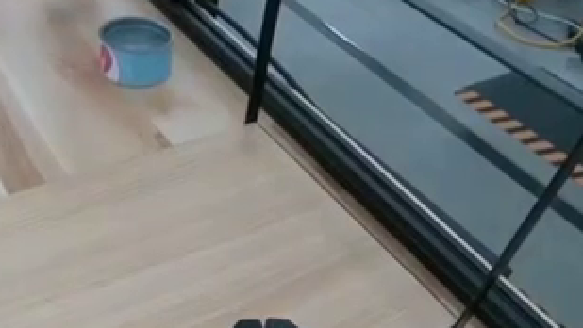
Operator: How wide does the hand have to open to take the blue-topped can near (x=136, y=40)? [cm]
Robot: 6.1
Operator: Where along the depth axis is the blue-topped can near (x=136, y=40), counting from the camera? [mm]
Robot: 544
